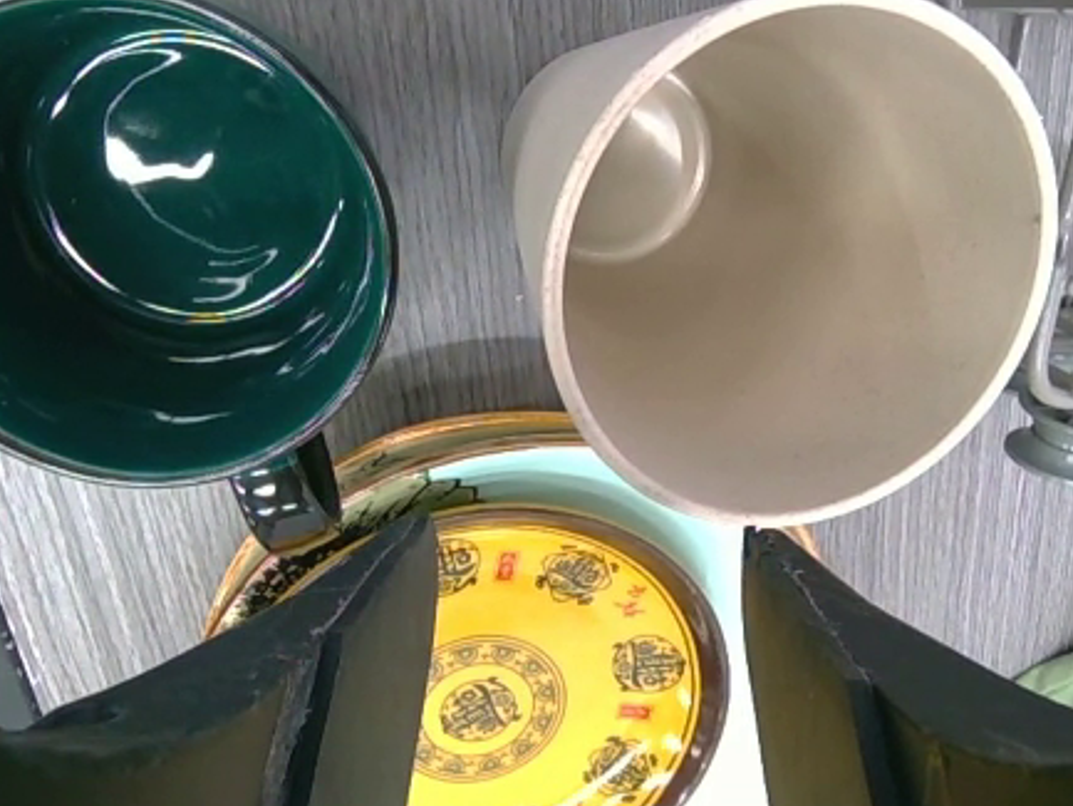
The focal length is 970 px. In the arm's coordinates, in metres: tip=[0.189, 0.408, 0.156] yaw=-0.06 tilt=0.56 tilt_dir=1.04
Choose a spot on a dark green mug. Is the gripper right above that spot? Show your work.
Dark green mug: at (115, 221)
Spot straight below the gripper: (464, 312)
Offset right in the picture ≈ -0.084 m
Offset up in the picture ≈ 0.031 m
Picture right, in the arm's axes = (cos(yaw), sin(yaw)) = (cos(-0.06), sin(-0.06)) = (0.998, -0.060)
Picture up, in the arm's axes = (-sin(yaw), cos(yaw)) = (0.060, 0.998)
Move = offset right × picture right + offset up × picture up = -0.084 × (0.998, -0.060) + 0.031 × (0.060, 0.998) = (-0.082, 0.036) m
Goal = tip + move = (0.189, 0.408) + (-0.082, 0.036) = (0.107, 0.444) m
Distance to move = √((-0.082)² + 0.036²) = 0.090 m
Lined up (within 0.02 m)? 0.090 ≥ 0.02, so no
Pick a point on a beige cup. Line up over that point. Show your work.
Beige cup: at (786, 226)
Spot straight below the gripper: (464, 312)
Offset right in the picture ≈ 0.073 m
Offset up in the picture ≈ 0.028 m
Picture right, in the arm's axes = (cos(yaw), sin(yaw)) = (cos(-0.06), sin(-0.06)) = (0.998, -0.060)
Picture up, in the arm's axes = (-sin(yaw), cos(yaw)) = (0.060, 0.998)
Move = offset right × picture right + offset up × picture up = 0.073 × (0.998, -0.060) + 0.028 × (0.060, 0.998) = (0.075, 0.024) m
Goal = tip + move = (0.189, 0.408) + (0.075, 0.024) = (0.264, 0.432) m
Distance to move = √(0.075² + 0.024²) = 0.079 m
Lined up already (within 0.02 m)? 0.079 ≥ 0.02, so no
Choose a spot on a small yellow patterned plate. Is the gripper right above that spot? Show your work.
Small yellow patterned plate: at (571, 717)
Spot straight below the gripper: (464, 312)
Offset right in the picture ≈ 0.024 m
Offset up in the picture ≈ -0.128 m
Picture right, in the arm's axes = (cos(yaw), sin(yaw)) = (cos(-0.06), sin(-0.06)) = (0.998, -0.060)
Picture up, in the arm's axes = (-sin(yaw), cos(yaw)) = (0.060, 0.998)
Move = offset right × picture right + offset up × picture up = 0.024 × (0.998, -0.060) + (-0.128) × (0.060, 0.998) = (0.016, -0.129) m
Goal = tip + move = (0.189, 0.408) + (0.016, -0.129) = (0.205, 0.279) m
Distance to move = √(0.016² + (-0.129)²) = 0.130 m
Lined up (within 0.02 m)? 0.130 ≥ 0.02, so no
